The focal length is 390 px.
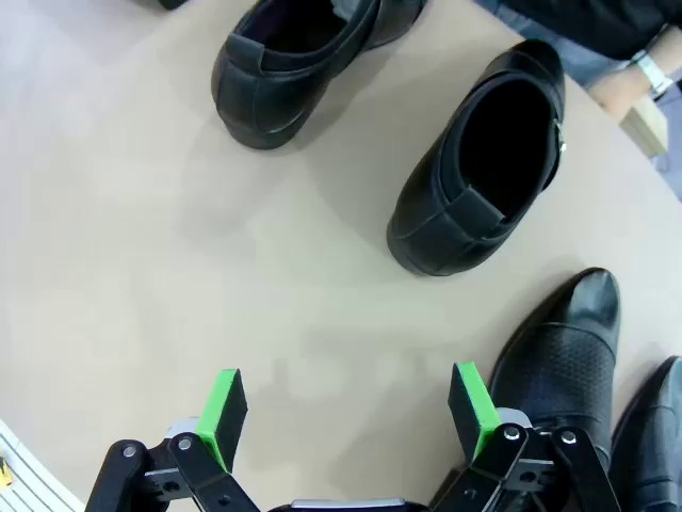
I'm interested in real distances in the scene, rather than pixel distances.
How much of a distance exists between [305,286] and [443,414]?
0.454 ft

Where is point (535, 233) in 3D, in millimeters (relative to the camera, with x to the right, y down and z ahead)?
(163, -27, 297)

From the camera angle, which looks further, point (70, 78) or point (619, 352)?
point (619, 352)

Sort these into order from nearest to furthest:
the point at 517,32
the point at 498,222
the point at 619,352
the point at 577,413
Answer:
the point at 498,222, the point at 577,413, the point at 619,352, the point at 517,32

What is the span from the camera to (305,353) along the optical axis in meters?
0.259

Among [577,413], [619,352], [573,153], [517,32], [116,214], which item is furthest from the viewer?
[517,32]

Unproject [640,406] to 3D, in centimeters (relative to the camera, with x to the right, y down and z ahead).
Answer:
(28.7, 13.5, 27.3)

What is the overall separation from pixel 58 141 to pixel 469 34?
1.289 feet

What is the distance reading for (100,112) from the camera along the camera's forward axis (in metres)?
0.263

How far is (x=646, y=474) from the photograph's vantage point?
0.742 feet

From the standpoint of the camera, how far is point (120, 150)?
261 millimetres

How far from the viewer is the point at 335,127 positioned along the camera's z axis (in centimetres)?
28.7

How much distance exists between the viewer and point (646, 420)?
0.847 feet

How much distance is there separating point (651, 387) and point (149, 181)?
1.576ft

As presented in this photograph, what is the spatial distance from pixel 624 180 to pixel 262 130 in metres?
0.360

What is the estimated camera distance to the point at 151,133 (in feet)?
0.875

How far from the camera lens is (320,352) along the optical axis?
0.856 ft

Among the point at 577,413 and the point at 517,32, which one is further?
the point at 517,32

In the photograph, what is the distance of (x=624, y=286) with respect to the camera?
305 millimetres

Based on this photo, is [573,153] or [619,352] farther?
[573,153]

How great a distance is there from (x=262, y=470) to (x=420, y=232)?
0.193 m

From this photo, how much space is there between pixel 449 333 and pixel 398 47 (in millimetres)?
249

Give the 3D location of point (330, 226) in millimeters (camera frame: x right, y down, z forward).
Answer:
(-7, -28, 275)
